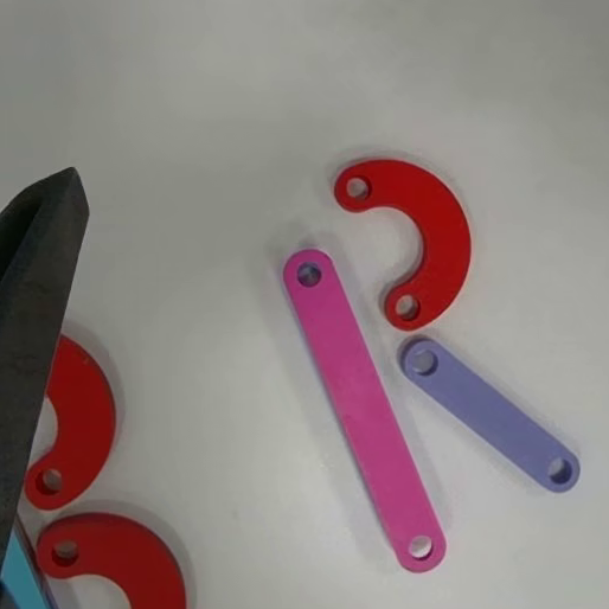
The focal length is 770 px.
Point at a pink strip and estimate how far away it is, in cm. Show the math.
Pixel: (322, 312)
Edges: (298, 251), (427, 569)
Size in the image = sqrt((427 - 298)**2 + (569 - 251)**2) = 343 px
Physical size ~ 13.1 cm
Depth = focal length * physical size / size in the image = 770 * 13.1 / 343 = 29.4 cm
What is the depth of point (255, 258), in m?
0.301
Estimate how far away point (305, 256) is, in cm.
29.2
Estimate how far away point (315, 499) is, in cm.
29.9
